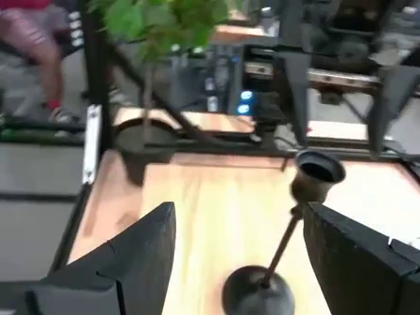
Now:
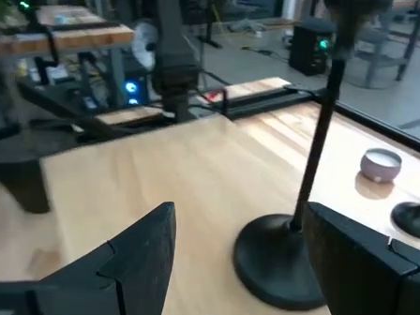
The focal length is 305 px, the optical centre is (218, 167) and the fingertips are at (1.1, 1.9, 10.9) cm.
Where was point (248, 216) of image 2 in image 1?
[251, 256]
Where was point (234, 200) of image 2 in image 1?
[250, 239]
